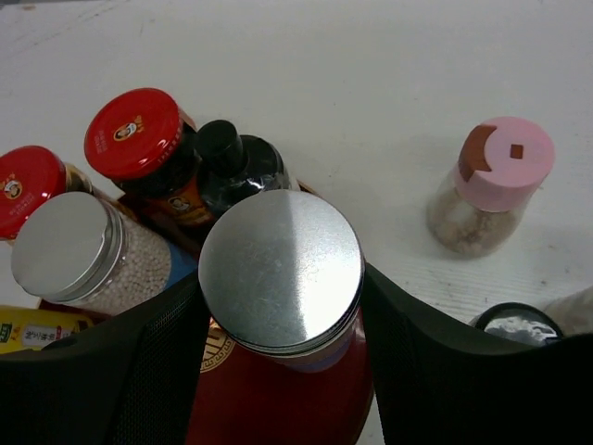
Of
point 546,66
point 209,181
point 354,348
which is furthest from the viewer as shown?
point 546,66

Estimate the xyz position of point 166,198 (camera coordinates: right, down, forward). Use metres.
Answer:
(-0.090, -0.018, 0.250)

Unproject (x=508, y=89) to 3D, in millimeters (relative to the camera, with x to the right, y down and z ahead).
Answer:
(196, -127, 336)

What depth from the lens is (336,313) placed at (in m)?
0.11

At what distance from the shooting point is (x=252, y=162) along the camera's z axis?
0.707 ft

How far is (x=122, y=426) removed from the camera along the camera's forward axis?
0.07 metres

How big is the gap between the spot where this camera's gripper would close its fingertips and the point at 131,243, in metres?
0.10

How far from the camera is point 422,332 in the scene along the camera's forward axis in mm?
78

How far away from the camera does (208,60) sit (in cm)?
43.3

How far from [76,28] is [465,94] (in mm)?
531

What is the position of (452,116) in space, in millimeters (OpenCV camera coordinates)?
(144, -102, 338)

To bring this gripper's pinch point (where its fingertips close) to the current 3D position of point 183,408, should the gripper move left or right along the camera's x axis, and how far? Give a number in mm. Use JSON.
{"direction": "left", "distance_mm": 25}

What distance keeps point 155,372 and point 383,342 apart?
0.05 m

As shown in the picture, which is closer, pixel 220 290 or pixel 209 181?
pixel 220 290

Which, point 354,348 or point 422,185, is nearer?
point 354,348

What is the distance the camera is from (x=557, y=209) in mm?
287

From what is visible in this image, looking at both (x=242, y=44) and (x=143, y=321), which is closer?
(x=143, y=321)

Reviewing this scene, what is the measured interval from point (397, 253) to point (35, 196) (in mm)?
260

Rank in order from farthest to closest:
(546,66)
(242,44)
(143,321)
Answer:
1. (242,44)
2. (546,66)
3. (143,321)

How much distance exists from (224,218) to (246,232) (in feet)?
0.04

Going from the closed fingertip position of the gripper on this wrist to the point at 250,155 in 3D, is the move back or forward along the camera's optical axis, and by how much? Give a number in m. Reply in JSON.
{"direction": "forward", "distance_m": 0.067}

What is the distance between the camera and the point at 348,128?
1.168 ft

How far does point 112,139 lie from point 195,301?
0.546 feet

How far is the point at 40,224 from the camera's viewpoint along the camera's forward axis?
192 millimetres

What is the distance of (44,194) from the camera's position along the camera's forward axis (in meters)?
0.22

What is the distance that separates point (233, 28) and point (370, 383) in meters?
0.46

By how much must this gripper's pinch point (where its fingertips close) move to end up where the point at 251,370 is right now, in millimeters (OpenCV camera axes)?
(-32, 95, 139)
